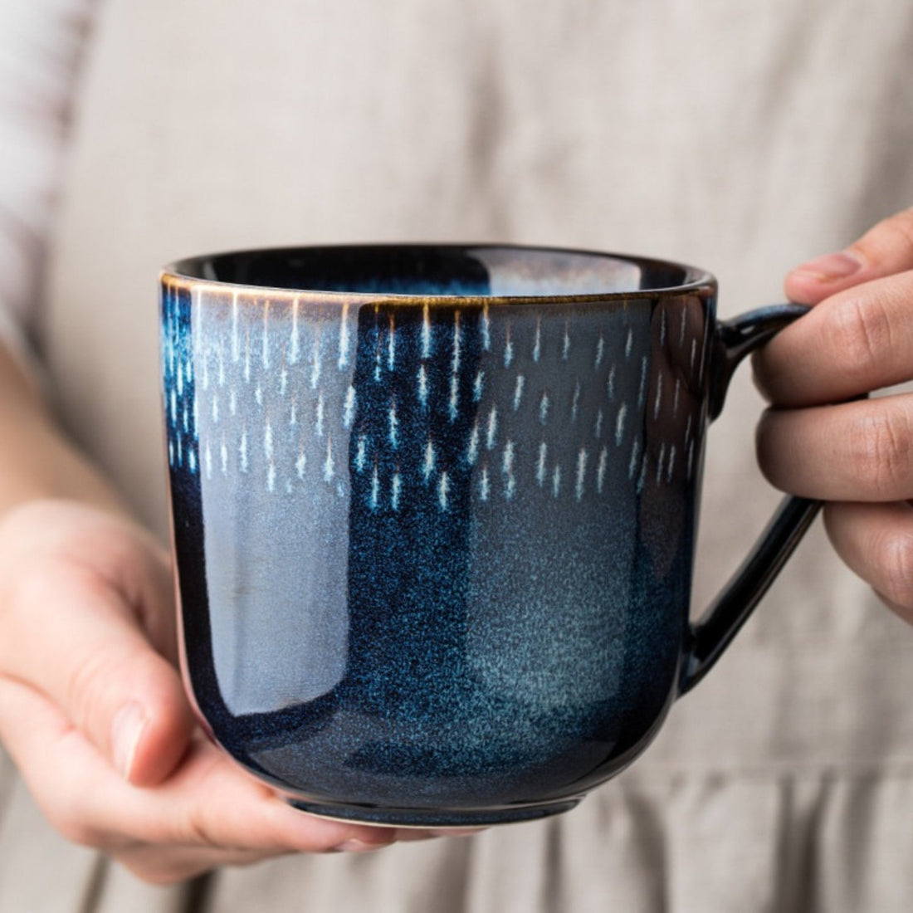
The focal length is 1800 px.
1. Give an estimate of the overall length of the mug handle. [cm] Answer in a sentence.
Measured along its longest side, the mug handle is about 7.1 centimeters.
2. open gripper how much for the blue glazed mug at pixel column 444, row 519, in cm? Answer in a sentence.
In reality, the blue glazed mug at pixel column 444, row 519 is 9.9 centimeters wide.
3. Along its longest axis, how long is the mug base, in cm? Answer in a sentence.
The actual length of the mug base is close to 5.0 centimeters.
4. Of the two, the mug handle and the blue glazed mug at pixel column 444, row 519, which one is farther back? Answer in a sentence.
Of the mug handle and the blue glazed mug at pixel column 444, row 519, the more distant from the viewpoint is the mug handle.
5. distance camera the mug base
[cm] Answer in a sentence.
In camera coordinates, the mug base has a depth of 30.5 centimeters.
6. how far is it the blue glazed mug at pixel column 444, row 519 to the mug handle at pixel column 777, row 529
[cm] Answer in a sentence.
The actual distance between the blue glazed mug at pixel column 444, row 519 and the mug handle at pixel column 777, row 529 is close to 7.8 centimeters.
